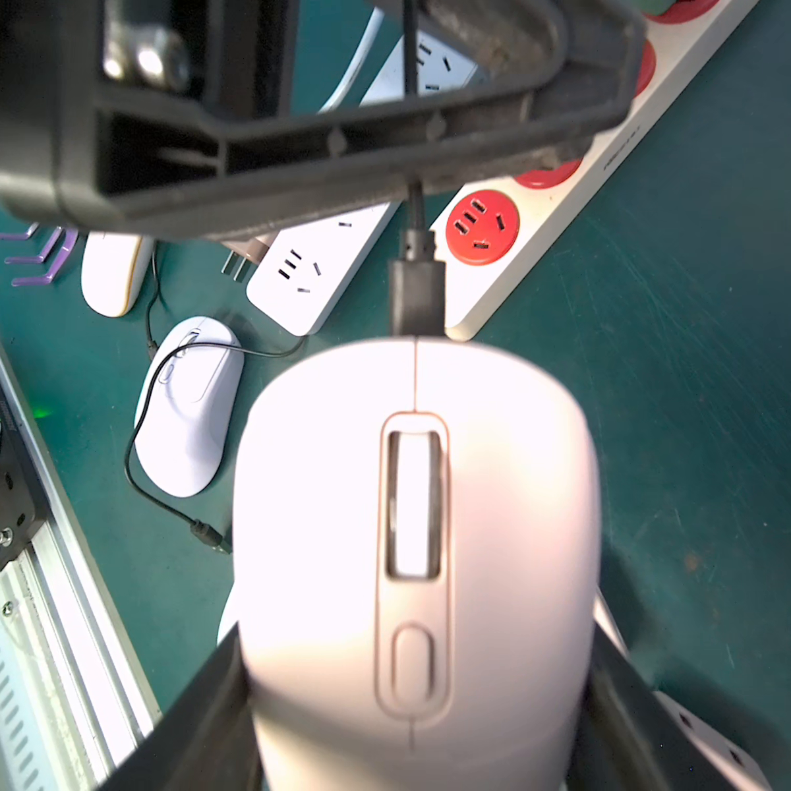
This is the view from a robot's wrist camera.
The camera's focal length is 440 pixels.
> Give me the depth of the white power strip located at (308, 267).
Estimated at 25.3 centimeters.
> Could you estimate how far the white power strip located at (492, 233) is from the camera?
Its depth is about 21.4 centimeters.
